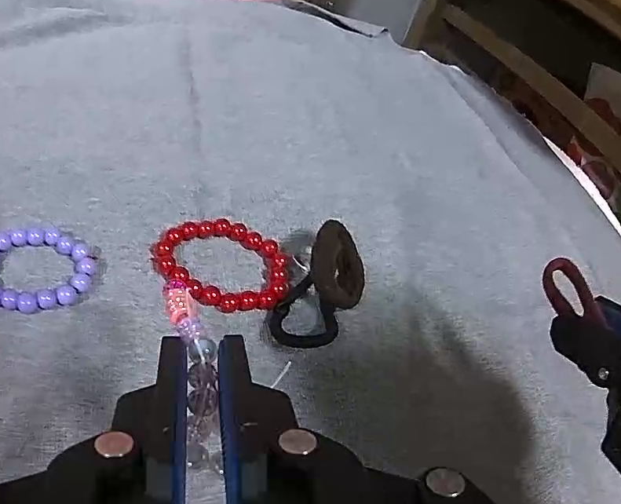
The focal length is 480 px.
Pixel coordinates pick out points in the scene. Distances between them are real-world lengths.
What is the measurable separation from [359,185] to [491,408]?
175 mm

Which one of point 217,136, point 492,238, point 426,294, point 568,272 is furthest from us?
point 492,238

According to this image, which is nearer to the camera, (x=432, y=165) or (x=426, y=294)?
(x=426, y=294)

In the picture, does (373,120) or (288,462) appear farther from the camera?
(373,120)

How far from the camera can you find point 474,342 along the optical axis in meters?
0.271

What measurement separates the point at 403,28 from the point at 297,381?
1106mm

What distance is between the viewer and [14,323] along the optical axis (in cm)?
18.2

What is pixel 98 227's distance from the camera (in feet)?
0.767

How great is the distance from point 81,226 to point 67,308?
0.173ft

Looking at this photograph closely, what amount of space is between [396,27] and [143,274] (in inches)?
42.67

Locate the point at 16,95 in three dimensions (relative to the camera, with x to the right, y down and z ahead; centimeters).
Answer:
(-21.2, -11.7, 29.3)

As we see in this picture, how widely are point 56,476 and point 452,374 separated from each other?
0.729 ft

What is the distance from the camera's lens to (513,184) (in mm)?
437

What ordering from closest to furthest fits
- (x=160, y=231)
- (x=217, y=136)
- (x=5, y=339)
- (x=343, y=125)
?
(x=5, y=339), (x=160, y=231), (x=217, y=136), (x=343, y=125)

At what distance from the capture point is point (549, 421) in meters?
0.249

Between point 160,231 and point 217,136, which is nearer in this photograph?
point 160,231

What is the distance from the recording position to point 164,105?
336mm

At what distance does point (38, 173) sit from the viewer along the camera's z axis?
245 millimetres

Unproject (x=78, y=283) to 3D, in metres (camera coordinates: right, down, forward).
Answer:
(-0.105, 0.015, 0.202)

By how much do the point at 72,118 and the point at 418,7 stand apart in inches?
40.29

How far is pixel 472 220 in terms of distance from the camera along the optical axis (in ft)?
1.192

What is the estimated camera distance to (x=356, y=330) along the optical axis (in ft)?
0.800

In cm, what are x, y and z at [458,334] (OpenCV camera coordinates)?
(8.8, 4.7, 27.0)
